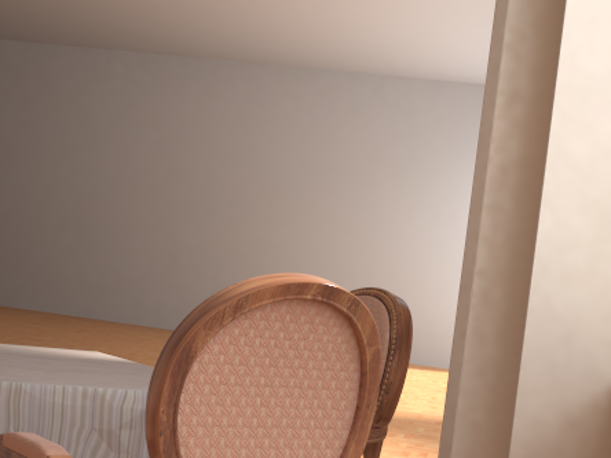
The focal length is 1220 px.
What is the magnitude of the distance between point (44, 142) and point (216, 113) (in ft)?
8.76

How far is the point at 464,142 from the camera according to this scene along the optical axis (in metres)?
17.2

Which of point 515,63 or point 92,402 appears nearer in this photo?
point 92,402

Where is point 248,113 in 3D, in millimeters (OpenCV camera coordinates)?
(-833, -1674, 17699)

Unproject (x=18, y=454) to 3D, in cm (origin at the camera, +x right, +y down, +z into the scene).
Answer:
(-45, 35, 188)

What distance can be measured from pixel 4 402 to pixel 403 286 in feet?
49.9

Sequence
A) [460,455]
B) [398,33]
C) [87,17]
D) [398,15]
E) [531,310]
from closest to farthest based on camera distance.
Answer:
[531,310] < [460,455] < [398,15] < [398,33] < [87,17]

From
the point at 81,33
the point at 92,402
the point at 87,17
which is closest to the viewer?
the point at 92,402

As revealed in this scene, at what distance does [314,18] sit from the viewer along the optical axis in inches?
563

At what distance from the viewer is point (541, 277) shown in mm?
2577

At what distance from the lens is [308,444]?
72.8 inches

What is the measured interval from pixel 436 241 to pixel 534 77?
14.5 meters

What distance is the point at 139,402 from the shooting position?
2.27 m

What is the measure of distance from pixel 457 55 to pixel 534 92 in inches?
507

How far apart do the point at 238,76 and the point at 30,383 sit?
15810 millimetres

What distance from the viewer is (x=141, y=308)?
17752 mm

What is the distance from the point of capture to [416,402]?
430 inches

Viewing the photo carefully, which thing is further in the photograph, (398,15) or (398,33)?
(398,33)

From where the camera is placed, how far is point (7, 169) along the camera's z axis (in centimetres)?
1820

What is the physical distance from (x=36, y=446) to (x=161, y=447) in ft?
0.84

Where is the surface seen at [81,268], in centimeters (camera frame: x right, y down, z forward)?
(-331, 59, 1792)

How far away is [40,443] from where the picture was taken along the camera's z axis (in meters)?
1.83

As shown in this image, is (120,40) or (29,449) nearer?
(29,449)
